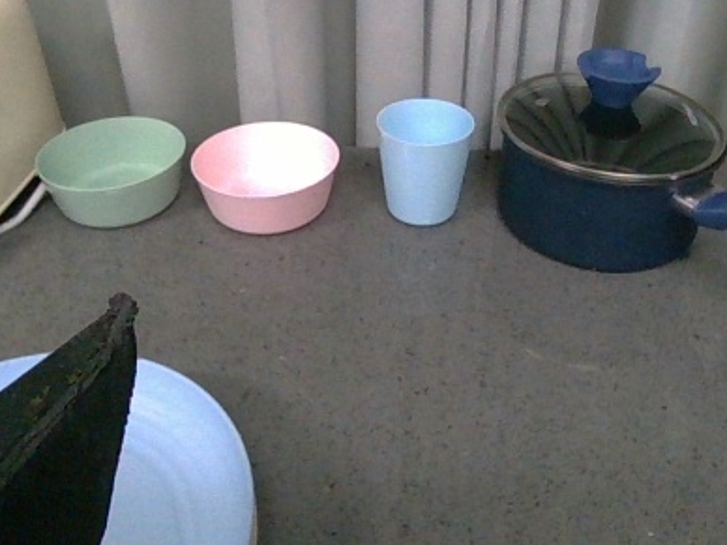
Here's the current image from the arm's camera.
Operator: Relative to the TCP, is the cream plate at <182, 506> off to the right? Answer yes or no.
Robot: No
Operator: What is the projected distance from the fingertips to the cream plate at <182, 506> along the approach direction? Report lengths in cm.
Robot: 15.1 cm
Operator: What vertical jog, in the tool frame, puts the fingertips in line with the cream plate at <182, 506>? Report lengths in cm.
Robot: Down 25.3 cm
